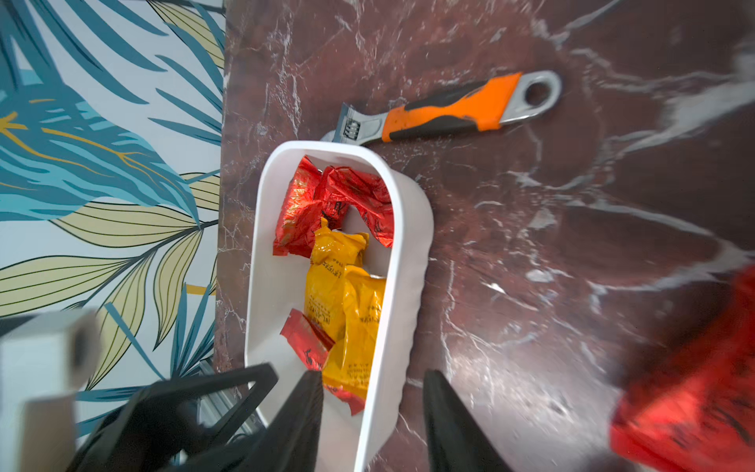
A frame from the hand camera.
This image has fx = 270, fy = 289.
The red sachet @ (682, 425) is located one hundred twenty-two millimetres from the end effector's fingertips.
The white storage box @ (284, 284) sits two hundred seven millimetres from the gripper's fingertips.
